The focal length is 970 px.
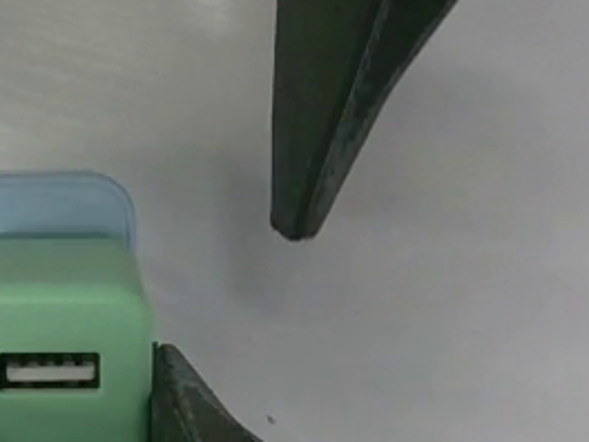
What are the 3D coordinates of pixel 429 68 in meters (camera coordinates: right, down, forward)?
(0.030, -0.036, 0.243)

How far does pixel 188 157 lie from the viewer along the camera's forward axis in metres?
0.232

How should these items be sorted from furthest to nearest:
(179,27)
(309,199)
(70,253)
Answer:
1. (179,27)
2. (309,199)
3. (70,253)

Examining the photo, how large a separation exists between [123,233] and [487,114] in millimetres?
116

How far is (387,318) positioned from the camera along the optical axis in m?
0.241

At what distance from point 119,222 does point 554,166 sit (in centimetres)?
12.6

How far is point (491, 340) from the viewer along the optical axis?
246 mm

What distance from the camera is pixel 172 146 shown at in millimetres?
232

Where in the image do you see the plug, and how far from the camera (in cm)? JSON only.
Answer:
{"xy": [50, 427], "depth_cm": 11.5}

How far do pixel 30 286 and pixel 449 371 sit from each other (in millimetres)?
149

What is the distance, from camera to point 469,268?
24.5 cm

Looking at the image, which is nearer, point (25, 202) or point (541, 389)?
point (25, 202)

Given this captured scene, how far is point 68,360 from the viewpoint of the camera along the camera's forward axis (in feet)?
0.382

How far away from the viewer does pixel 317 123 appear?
15.8cm

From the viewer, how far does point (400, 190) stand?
9.52 inches

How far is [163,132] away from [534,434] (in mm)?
114

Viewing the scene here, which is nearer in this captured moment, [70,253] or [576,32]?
[70,253]

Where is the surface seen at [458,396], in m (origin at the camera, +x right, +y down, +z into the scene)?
(0.037, 0.042, 0.245)
